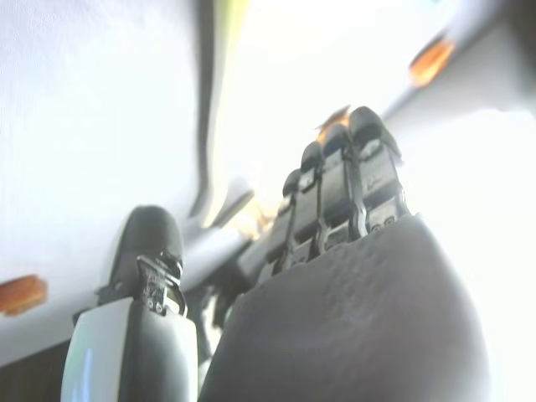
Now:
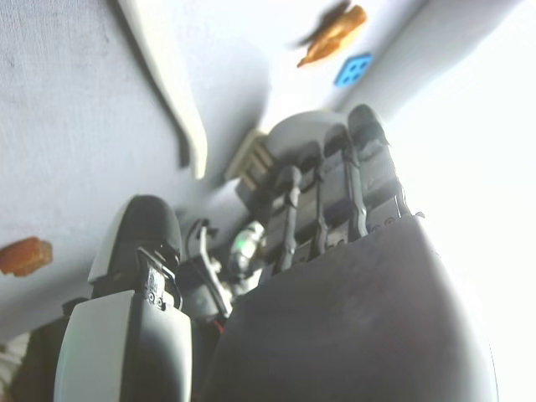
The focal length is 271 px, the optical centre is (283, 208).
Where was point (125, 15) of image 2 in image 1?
[207, 104]
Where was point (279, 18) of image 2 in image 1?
[304, 112]
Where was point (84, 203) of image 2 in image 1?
[95, 243]
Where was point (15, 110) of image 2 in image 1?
[91, 161]
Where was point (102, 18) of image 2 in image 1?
[191, 104]
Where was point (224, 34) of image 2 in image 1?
[265, 120]
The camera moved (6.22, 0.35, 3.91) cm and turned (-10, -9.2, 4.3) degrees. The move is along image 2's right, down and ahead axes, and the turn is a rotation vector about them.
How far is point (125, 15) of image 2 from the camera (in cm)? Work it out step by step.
In image 1: (207, 104)
Lens distortion: small
Corrected for the turn = (207, 104) rotated by (10, 9.2, -4.3) degrees = (238, 55)
Shift in x = 238 - 125 = 113 px
Pixels from centre = 238 - 283 = -45 px
Depth = (focal length × move right - pixels from centre × move ahead) / shift = (271 × 6.22 - (-45) × 3.91) / 113 = (1685.62 - (-175.95)) / 113 = 1861.57 / 113 = 16.5 cm
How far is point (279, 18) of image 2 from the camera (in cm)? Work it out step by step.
In image 1: (304, 112)
Lens distortion: small
Corrected for the turn = (304, 112) rotated by (10, 9.2, -4.3) degrees = (342, 48)
Shift in x = 342 - 279 = 63 px
Pixels from centre = 342 - 283 = 59 px
Depth = (focal length × move right - pixels from centre × move ahead) / shift = (271 × 6.22 - 59 × 3.91) / 63 = (1685.62 - 230.69) / 63 = 1454.93 / 63 = 23.1 cm
